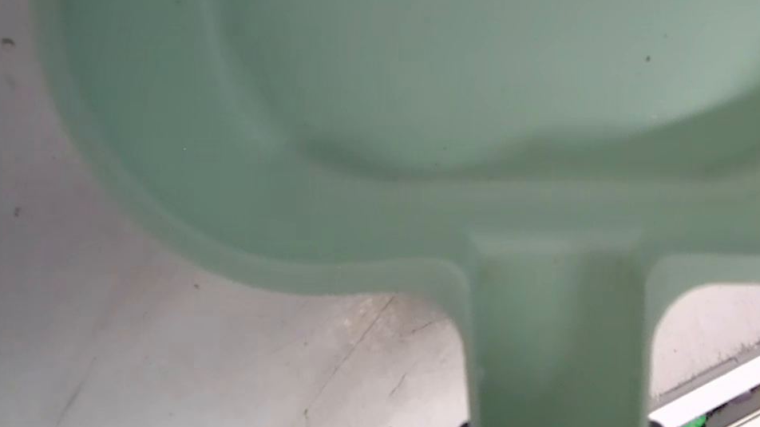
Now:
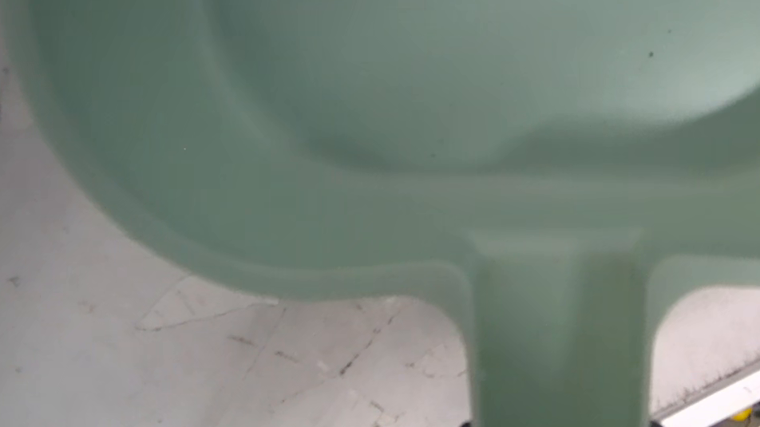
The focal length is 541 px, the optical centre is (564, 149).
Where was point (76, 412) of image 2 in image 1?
[235, 334]
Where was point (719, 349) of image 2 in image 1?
out of view
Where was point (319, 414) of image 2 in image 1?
[439, 349]
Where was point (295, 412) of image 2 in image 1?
[420, 346]
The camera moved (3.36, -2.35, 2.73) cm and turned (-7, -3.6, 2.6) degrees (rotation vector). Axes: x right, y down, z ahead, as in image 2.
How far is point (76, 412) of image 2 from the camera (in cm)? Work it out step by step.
Same point in image 1: (235, 334)
Lens distortion: small, but non-square pixels can throw off triangulation
Depth by eye ≈ 11.6 cm
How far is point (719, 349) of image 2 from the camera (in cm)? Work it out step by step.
Same point in image 1: out of view, so can't triangulate
Depth by eye ≈ 13.1 cm
